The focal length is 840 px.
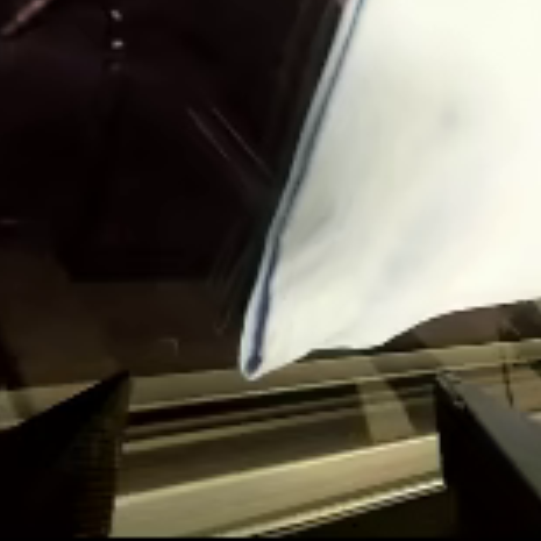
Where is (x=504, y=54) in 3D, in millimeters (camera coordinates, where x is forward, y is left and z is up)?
(230, -64, 60)

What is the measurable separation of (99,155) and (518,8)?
119 millimetres

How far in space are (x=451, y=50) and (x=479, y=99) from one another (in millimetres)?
24

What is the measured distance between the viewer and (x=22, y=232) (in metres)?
0.184

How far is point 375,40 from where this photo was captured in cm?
20.2

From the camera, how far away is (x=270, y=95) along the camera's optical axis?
19.6 centimetres

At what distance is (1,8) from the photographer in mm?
150

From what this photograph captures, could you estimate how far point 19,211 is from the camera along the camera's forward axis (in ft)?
0.590

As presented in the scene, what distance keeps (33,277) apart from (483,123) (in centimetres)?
13.5

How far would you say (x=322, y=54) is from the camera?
0.196 metres

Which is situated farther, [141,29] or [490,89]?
[490,89]

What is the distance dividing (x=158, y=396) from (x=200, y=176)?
71 mm

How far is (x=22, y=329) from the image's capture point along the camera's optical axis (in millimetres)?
199

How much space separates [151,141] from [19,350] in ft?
0.200

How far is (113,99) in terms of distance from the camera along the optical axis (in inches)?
6.86

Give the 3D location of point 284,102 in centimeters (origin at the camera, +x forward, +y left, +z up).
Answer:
(19.9, -0.3, 4.0)

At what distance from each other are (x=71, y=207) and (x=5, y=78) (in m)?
0.036

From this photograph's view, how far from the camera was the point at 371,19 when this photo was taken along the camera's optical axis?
0.649ft

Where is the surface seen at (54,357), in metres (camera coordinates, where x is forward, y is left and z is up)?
(0.210, 0.054, -0.022)

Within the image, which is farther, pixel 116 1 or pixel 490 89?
pixel 490 89
